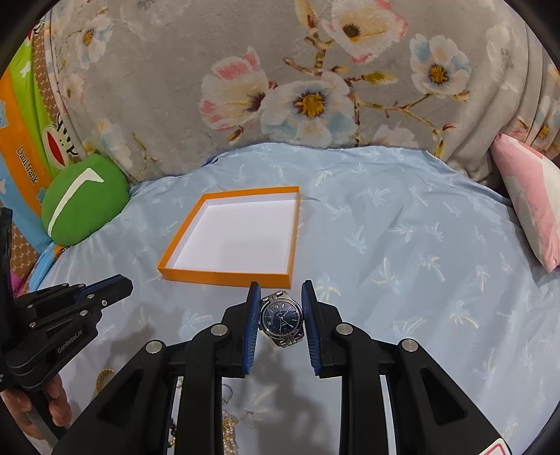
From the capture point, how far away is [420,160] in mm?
435

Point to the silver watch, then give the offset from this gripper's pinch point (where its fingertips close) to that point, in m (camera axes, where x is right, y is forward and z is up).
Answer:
(281, 319), offset (-0.001, -0.025, -0.006)

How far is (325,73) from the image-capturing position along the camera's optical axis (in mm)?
342

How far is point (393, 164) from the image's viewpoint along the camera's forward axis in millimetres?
421

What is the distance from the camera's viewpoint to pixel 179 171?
56.8 cm

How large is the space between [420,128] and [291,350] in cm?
53.1

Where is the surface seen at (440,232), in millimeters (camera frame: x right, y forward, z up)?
(281, 309, 5)

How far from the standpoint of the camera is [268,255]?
32.6 cm

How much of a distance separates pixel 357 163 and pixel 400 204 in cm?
13.9

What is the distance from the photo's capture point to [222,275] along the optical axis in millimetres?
274

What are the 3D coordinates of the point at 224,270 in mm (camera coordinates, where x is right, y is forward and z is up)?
(-86, 317, -52)

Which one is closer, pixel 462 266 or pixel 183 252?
pixel 462 266

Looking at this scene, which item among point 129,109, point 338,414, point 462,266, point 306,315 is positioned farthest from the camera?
point 129,109

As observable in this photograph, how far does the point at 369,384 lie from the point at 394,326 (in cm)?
20.5

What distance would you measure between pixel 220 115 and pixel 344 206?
1.155 ft

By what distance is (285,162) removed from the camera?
459mm

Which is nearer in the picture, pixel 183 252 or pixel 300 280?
pixel 300 280

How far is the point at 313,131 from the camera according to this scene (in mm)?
461
